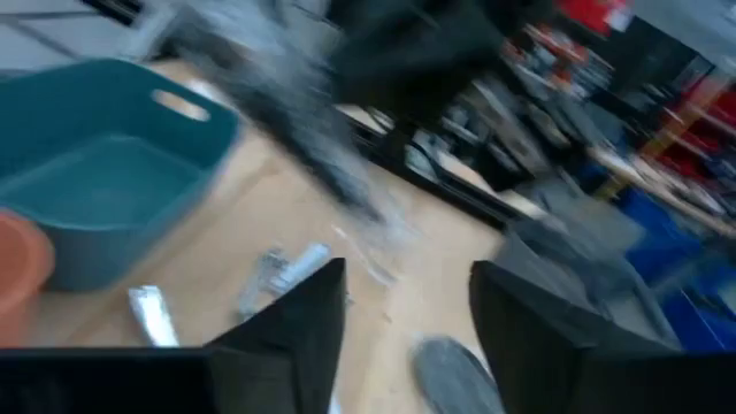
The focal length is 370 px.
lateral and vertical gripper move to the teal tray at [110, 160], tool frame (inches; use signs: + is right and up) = [-10.1, -1.0]
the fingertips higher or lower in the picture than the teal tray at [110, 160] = lower
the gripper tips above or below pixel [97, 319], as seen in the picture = above
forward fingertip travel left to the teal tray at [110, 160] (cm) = 24.8
